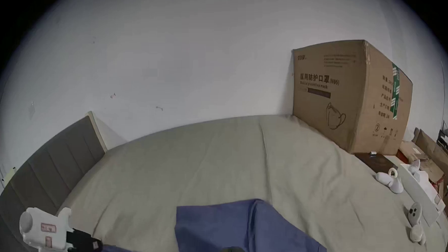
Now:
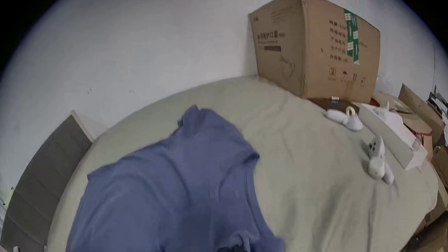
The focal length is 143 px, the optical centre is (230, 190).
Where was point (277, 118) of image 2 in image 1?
[339, 180]
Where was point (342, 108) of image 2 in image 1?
[384, 168]
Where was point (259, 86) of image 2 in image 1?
[302, 131]
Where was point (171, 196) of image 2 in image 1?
out of view
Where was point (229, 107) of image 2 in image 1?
[285, 155]
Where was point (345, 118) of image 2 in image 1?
[391, 181]
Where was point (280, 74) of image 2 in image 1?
[324, 122]
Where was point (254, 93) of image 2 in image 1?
[302, 140]
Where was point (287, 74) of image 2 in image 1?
[333, 124]
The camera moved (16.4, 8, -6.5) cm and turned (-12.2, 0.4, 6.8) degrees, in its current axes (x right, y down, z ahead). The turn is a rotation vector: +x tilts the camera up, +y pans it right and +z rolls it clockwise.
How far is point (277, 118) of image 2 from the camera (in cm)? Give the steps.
In image 1: (339, 180)
Lens distortion: too large to triangulate
Estimated depth ≈ 38.8 cm
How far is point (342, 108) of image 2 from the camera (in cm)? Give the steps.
In image 1: (384, 168)
Lens distortion: too large to triangulate
Estimated depth ≈ 40.4 cm
